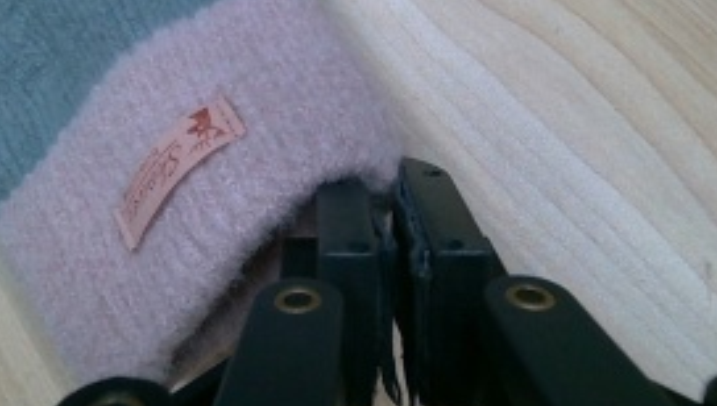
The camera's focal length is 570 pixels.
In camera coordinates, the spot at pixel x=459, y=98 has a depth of sixteen centimetres.
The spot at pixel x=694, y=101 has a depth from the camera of seventeen centimetres.
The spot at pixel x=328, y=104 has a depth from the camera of eleven centimetres.
